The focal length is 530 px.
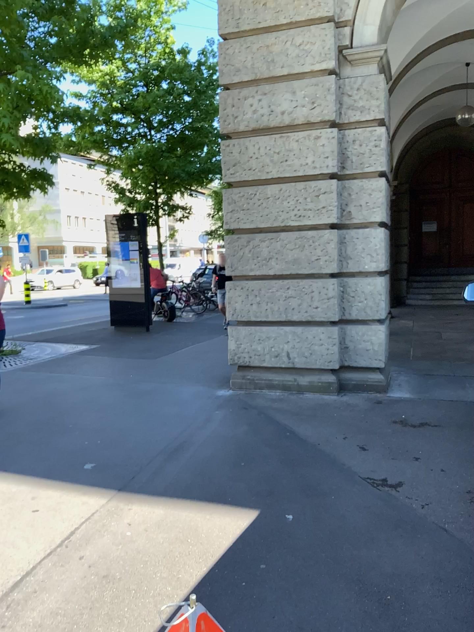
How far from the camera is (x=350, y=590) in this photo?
91.7 inches

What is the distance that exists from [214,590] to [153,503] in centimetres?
94

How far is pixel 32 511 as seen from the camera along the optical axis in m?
3.09

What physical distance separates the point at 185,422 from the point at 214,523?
1.89 m

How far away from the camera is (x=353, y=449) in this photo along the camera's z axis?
4062 mm

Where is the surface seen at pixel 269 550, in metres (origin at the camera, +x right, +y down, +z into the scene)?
(0.16, 1.18, 2.65)

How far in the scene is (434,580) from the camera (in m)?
2.41

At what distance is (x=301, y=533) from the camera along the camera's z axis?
2.82m

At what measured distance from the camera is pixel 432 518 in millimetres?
2973

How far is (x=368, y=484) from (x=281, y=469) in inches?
23.6

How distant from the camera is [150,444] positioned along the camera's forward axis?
4.21 m

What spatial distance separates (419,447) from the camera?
4062 millimetres

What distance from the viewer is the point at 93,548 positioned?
2.67 metres

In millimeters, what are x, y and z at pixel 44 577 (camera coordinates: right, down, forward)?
(-877, 1194, 2398)

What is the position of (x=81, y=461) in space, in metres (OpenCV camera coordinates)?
(-1.14, 1.08, 3.87)
